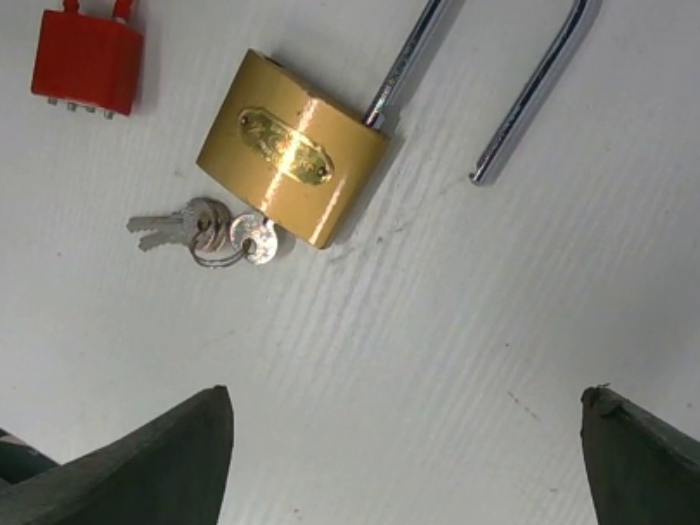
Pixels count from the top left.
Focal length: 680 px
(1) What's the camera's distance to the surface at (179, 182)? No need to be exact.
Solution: 11 inches
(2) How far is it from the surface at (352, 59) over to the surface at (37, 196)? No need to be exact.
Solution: 6 inches
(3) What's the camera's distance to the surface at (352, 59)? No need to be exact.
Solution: 9 inches
